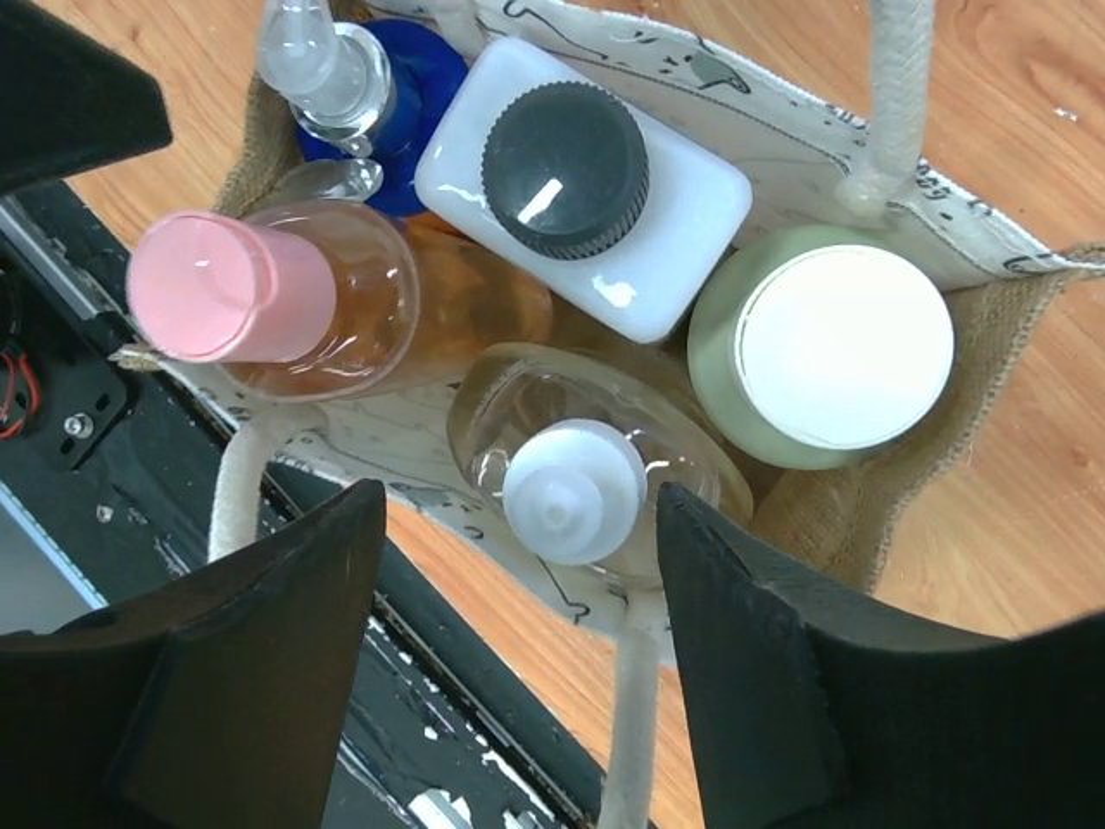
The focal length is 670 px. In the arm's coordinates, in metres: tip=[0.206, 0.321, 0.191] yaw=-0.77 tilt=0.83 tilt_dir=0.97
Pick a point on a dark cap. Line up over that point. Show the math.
Dark cap: pixel (565, 156)
Where the gripper would land: (518, 498)
Offset right in the image: about 0.010 m
Offset up in the image: about 0.073 m
Image right, in the arm's axes = (cos(yaw), sin(yaw)) = (cos(-0.77), sin(-0.77)) = (0.718, -0.696)
Image up, in the arm's axes = (-sin(yaw), cos(yaw)) = (0.696, 0.718)
Move = offset right * image right + offset up * image up = 0.010 * (0.718, -0.696) + 0.073 * (0.696, 0.718) = (0.058, 0.045) m
Goal = tip + move = (0.206, 0.321) + (0.058, 0.045) = (0.264, 0.366) m
Length of the move = sqrt(0.058^2 + 0.045^2) = 0.073 m
Lined up already (within 0.02 m)? 0.073 >= 0.02, so no
